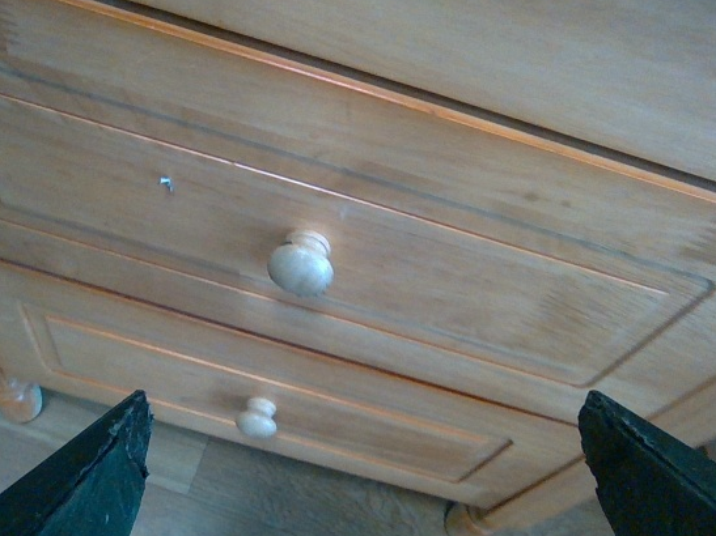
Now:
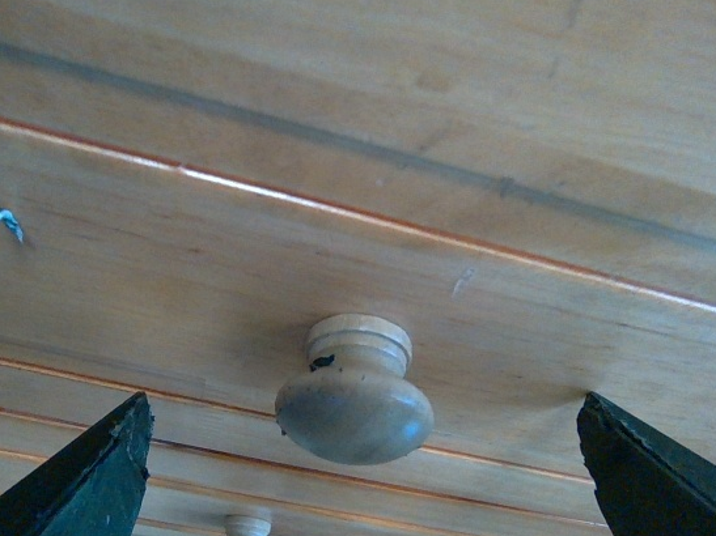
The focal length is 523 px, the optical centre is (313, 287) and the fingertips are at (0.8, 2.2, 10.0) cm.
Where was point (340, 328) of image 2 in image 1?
[297, 234]
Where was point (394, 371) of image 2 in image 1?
[317, 251]
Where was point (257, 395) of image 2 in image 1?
[264, 282]
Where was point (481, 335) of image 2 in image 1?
[357, 241]
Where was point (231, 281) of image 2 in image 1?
[252, 212]
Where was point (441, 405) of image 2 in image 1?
[352, 287]
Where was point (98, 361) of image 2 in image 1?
[190, 259]
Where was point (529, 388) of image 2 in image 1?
[388, 274]
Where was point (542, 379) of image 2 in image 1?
[391, 267]
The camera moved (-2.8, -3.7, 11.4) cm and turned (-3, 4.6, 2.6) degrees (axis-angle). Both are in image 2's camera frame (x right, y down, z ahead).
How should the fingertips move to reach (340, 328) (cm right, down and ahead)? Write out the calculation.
Match in image 1: (297, 234)
Lens distortion: small
With the camera's turn undone = (297, 234) rotated by (3, -4.6, -2.6) degrees = (251, 208)
Parallax in y = 208 − 328 = -120 px
Pixels from centre = 208 − 287 = -79 px
Depth = (focal length × move down − pixels from centre × move ahead) / parallax = (523 × (-3.7) − (-79) × 11.4) / (-120) = (-1935.1 − (-900.6)) / (-120) = -1034.5 / (-120) = 8.6 cm
Right of the camera = (x − centre x) × depth / focal length = (340 − 313) × 8.6 / 523 = 0.4 cm
Down from the camera = (y − centre y) × depth / focal length = (328 − 287) × 8.6 / 523 = 0.7 cm
Offset = (right, down, depth) − fingertips = (0.4, 0.7, 8.6) − (0.8, 2.2, 10.0) = (-0.4, -1.5, -1.4) cm
Between the fingers? no
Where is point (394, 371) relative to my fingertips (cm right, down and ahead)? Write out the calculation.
Match in image 1: (317, 251)
Lens distortion: small
With the camera's turn undone = (317, 251) rotated by (3, -4.6, -2.6) degrees = (273, 224)
Parallax in y = 224 − 371 = -147 px
Pixels from centre = 224 − 287 = -63 px
Depth = (focal length × move down − pixels from centre × move ahead) / parallax = (523 × (-3.7) − (-63) × 11.4) / (-147) = (-1935.1 − (-718.2)) / (-147) = -1216.9 / (-147) = 8.3 cm
Right of the camera = (x − centre x) × depth / focal length = (394 − 313) × 8.3 / 523 = 1.3 cm
Down from the camera = (y − centre y) × depth / focal length = (371 − 287) × 8.3 / 523 = 1.3 cm
Offset = (right, down, depth) − fingertips = (1.3, 1.3, 8.3) − (0.8, 2.2, 10.0) = (0.5, -0.9, -1.7) cm
Between the fingers? maybe
